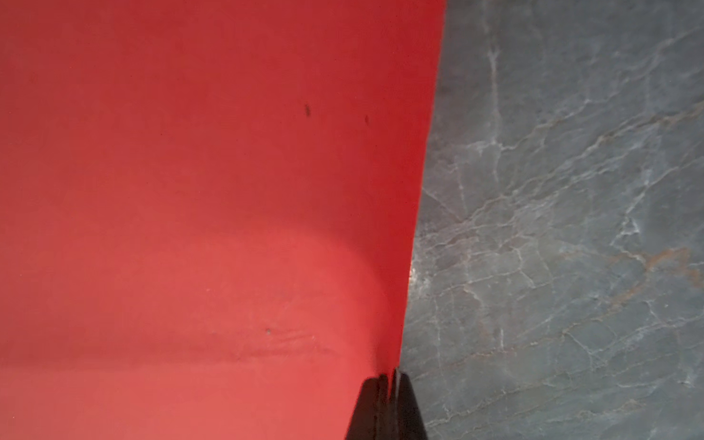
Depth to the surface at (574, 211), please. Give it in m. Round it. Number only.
0.10
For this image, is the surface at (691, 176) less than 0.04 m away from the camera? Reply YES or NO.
NO
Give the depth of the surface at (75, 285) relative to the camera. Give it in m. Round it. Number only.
0.10
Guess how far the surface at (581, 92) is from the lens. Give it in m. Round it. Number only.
0.08
